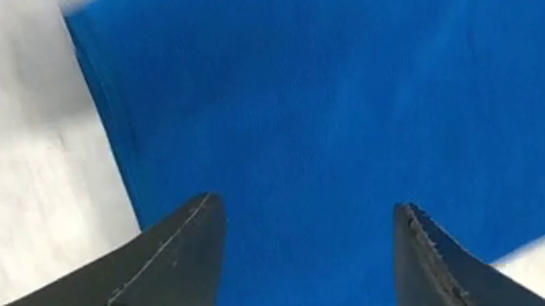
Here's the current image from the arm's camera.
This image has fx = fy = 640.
(1) From fingertips to the blue towel @ column 480, row 52, what's the distance?
Solution: 14.6 cm.
